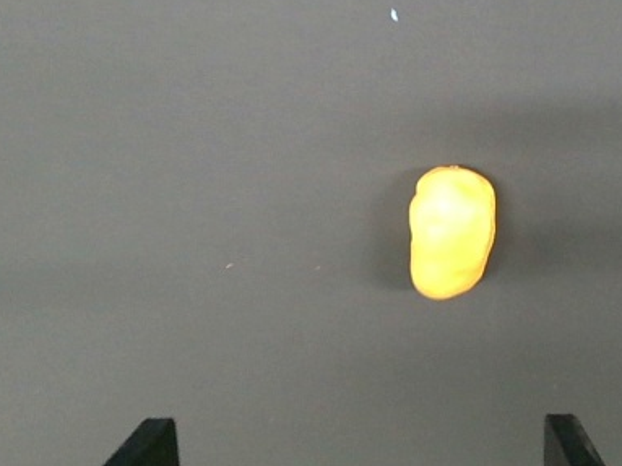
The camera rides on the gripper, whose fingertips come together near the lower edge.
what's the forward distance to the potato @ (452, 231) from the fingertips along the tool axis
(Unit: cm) 24.7 cm
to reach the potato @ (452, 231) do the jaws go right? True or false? true
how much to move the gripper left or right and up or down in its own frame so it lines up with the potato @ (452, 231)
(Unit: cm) right 4.2 cm / up 3.3 cm
